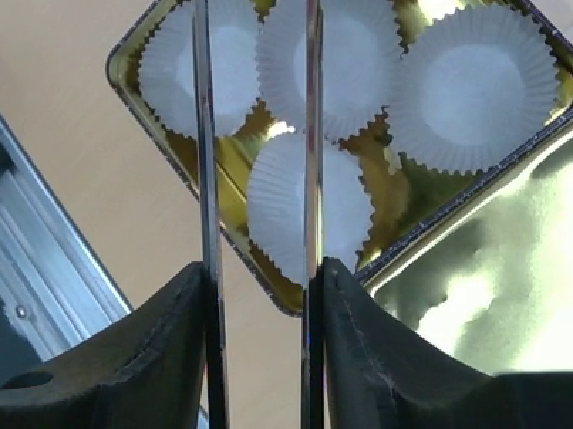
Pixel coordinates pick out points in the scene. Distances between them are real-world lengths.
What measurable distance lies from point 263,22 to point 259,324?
6.78 inches

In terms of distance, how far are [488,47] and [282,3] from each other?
3.96 inches

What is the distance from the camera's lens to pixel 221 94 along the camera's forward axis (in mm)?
301

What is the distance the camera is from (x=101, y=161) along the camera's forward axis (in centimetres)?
36.8

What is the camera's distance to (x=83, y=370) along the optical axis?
7.8 centimetres

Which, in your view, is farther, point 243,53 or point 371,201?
point 243,53

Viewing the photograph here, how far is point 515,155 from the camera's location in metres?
0.24

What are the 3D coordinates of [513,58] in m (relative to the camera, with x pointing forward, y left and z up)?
(0.248, -0.101, 0.070)

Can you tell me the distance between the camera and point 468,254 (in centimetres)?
28.4

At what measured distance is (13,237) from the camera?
407 millimetres

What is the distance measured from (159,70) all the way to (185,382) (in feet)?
0.79

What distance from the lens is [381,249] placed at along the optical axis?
10.66 inches

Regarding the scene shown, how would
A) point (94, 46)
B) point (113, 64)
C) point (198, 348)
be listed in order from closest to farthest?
point (198, 348)
point (113, 64)
point (94, 46)

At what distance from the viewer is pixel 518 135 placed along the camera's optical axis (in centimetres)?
24.8

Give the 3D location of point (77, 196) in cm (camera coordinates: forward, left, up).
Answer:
(37.9, 14.2, 1.2)

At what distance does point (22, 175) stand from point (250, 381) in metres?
0.22

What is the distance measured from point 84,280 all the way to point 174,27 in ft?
0.61

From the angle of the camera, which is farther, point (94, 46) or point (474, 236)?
point (94, 46)

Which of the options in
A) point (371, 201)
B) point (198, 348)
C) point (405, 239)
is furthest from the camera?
point (371, 201)

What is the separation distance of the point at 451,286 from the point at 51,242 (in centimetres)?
27.0

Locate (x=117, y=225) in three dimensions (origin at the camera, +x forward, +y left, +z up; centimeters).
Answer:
(36.9, 11.1, -0.7)

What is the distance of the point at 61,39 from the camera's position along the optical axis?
1.209 feet
